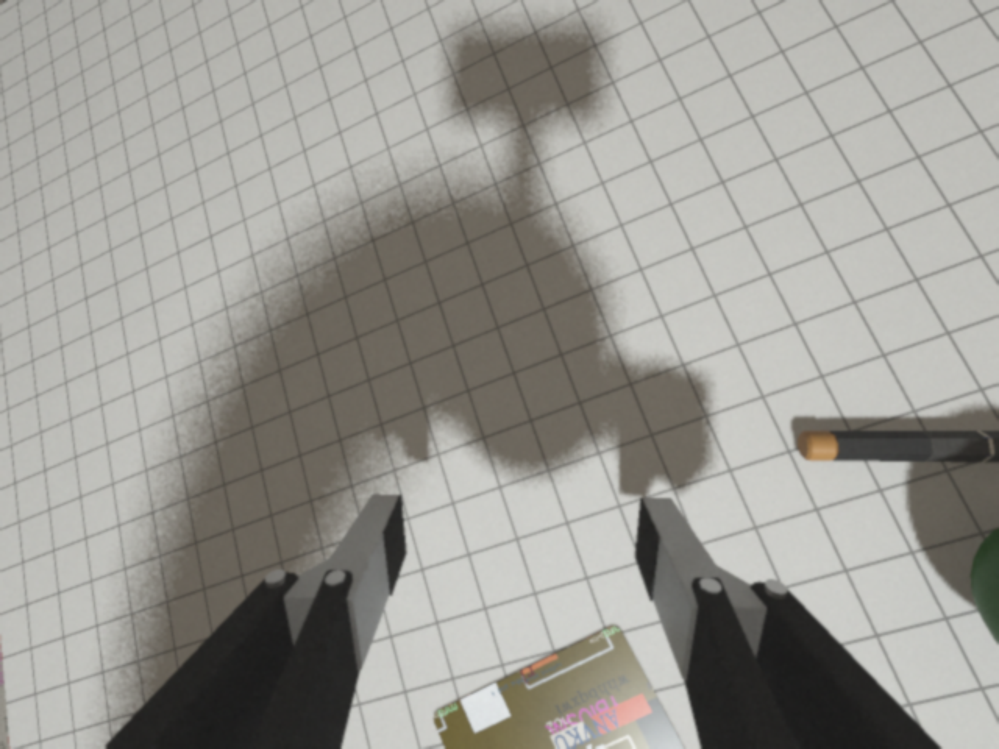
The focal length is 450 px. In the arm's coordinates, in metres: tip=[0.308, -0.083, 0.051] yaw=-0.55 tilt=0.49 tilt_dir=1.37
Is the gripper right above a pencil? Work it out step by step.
Pencil: pixel (899, 445)
Spot straight below the gripper: (534, 509)
Gap right in the picture ~ 0.127 m
Gap up in the picture ~ 0.028 m
Picture right, in the arm's axes = (cos(yaw), sin(yaw)) = (cos(-0.55), sin(-0.55)) = (0.853, -0.523)
Picture up, in the arm's axes = (-sin(yaw), cos(yaw)) = (0.523, 0.853)
Move = gap right * picture right + gap up * picture up = 0.127 * (0.853, -0.523) + 0.028 * (0.523, 0.853) = (0.123, -0.043) m
New position = tip + move = (0.308, -0.083) + (0.123, -0.043) = (0.431, -0.126) m
Distance to move = sqrt(0.123**2 + (-0.043)**2) = 0.130 m
Lined up (within 0.02 m)? 0.130 >= 0.02, so no
